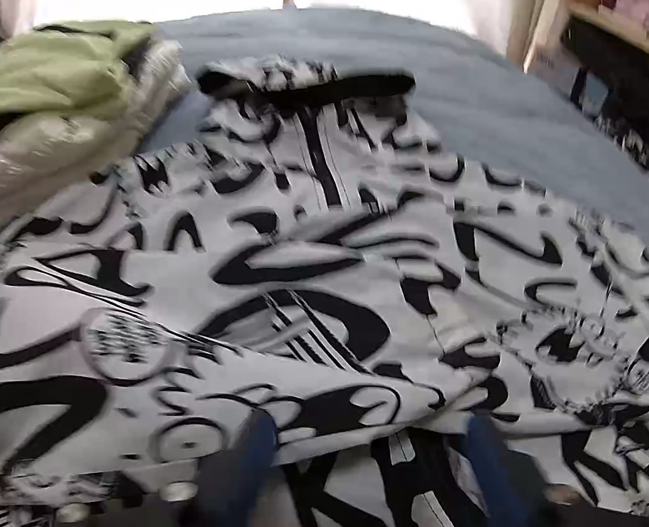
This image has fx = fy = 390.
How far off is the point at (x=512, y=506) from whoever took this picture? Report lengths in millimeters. Maybe 63 mm.
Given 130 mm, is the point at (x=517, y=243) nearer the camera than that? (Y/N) N.
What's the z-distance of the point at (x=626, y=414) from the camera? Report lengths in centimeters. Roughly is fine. That's 19 cm.
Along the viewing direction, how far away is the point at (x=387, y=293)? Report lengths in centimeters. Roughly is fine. That's 23 cm.
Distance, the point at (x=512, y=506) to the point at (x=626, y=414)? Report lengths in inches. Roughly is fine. Estimated: 8 in.
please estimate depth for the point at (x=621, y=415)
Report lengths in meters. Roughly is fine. Maybe 0.19 m.
